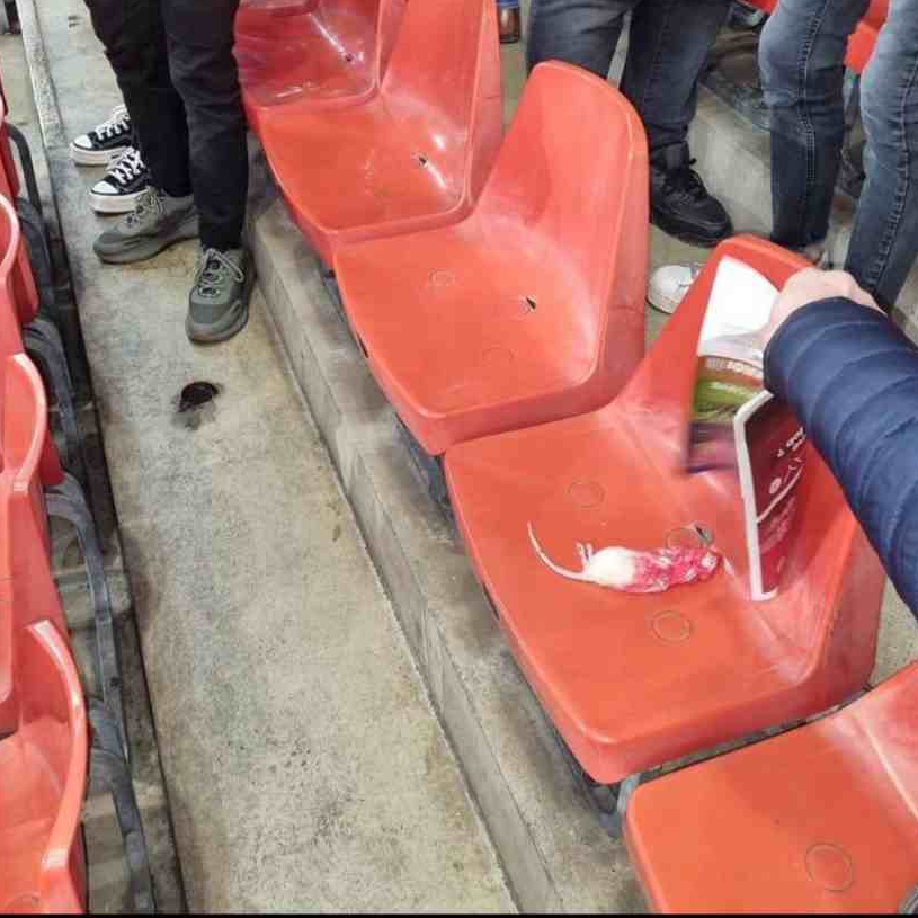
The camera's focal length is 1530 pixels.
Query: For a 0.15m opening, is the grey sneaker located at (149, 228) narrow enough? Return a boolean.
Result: True
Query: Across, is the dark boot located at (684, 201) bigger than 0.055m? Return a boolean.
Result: True
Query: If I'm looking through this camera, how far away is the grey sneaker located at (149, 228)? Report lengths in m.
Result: Roughly 3.43m.
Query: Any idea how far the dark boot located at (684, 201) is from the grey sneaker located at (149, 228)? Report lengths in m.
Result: That's roughly 1.18m.
